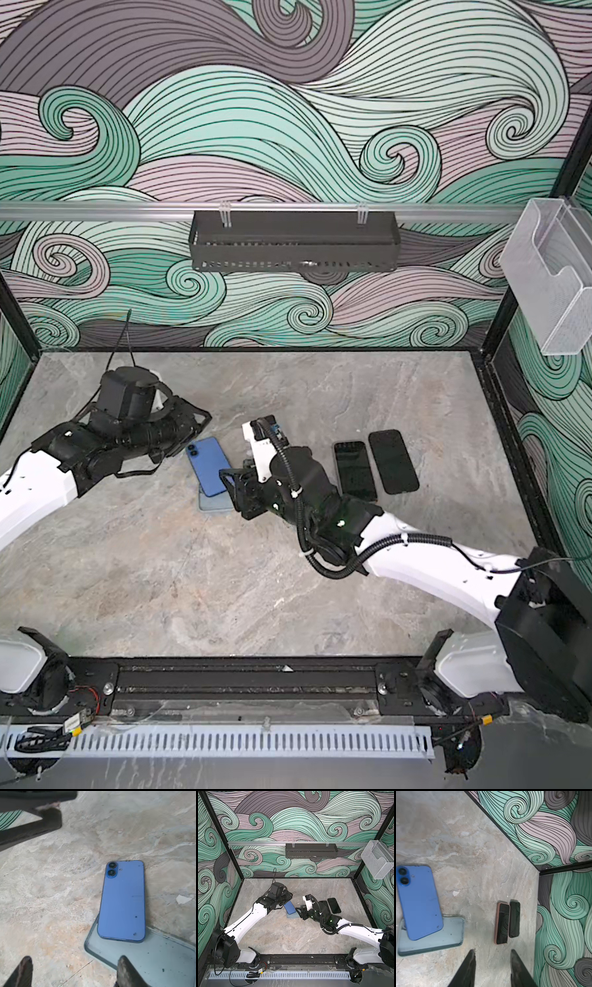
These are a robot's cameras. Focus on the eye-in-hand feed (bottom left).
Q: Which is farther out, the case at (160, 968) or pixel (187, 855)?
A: Pixel (187, 855)
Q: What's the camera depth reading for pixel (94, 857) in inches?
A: 15.5 inches
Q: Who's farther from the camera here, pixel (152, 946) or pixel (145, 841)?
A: Pixel (145, 841)
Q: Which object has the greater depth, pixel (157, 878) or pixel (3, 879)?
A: Pixel (3, 879)
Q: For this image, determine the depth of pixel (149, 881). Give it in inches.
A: 13.2 inches
